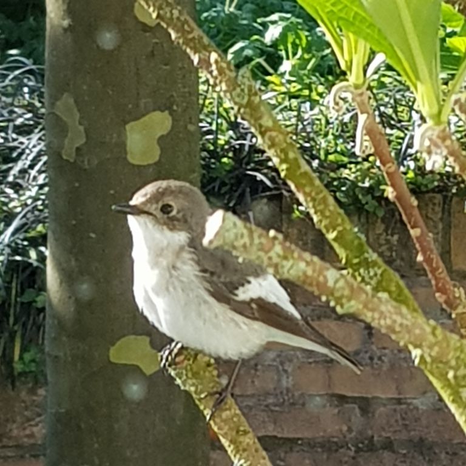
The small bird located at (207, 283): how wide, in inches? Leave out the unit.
1.8
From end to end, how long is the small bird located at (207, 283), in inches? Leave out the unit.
5.0
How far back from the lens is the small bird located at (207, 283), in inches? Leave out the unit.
26.5
